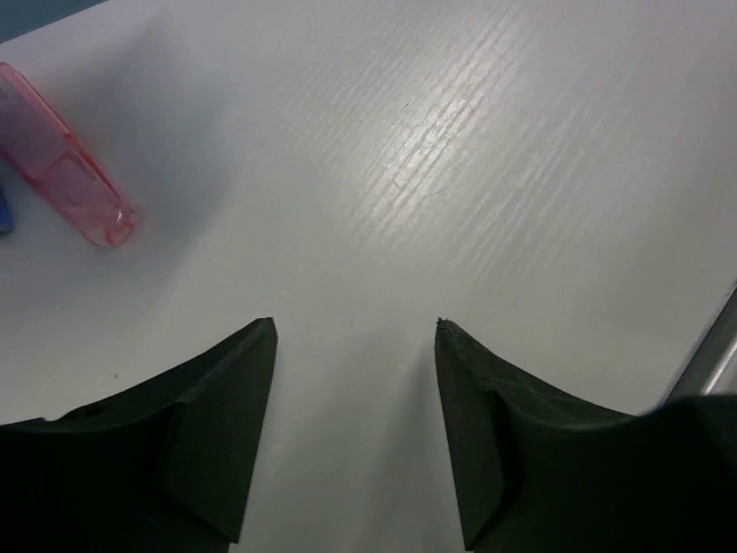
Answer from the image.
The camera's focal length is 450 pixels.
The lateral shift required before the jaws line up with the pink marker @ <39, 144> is 4.8 inches to the left.
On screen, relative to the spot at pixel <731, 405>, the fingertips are higher.
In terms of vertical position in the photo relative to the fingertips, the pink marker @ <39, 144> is further up.
